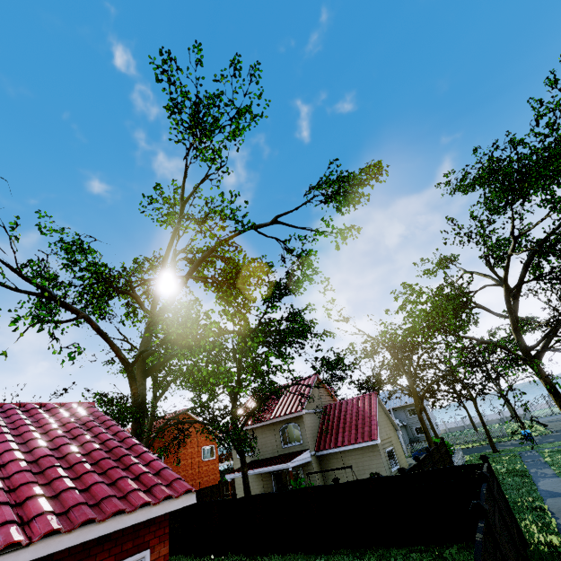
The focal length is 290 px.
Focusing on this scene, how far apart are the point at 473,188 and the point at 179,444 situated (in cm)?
4187

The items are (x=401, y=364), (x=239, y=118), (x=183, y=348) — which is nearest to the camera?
(x=183, y=348)

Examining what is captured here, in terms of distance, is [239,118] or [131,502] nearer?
[131,502]

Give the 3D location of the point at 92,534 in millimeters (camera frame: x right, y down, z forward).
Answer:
(-3358, 4550, 5158)

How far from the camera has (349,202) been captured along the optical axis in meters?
23.5

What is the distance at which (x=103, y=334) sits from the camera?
51.4 ft

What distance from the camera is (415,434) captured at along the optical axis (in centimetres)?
4962

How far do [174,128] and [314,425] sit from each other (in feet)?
78.6

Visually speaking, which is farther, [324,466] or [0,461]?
[324,466]

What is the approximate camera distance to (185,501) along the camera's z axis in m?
6.73

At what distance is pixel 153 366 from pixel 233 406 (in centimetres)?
572

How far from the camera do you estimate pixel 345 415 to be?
80.1 ft

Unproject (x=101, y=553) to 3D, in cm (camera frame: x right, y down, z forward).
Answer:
(-349, 533, 562)

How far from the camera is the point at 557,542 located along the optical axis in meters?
9.11

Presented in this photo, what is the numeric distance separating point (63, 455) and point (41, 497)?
179 centimetres

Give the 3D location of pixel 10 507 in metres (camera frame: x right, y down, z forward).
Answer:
(-4.72, 3.97, 5.03)

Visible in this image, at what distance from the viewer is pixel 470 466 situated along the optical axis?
34.2 ft

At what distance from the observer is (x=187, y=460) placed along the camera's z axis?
3091 cm

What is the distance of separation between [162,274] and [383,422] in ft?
69.3

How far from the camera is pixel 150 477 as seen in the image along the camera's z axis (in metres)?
6.86

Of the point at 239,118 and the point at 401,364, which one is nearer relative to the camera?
the point at 239,118

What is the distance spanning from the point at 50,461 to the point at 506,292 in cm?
1752

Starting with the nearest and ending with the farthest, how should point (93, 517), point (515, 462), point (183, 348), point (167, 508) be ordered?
point (93, 517) → point (167, 508) → point (183, 348) → point (515, 462)
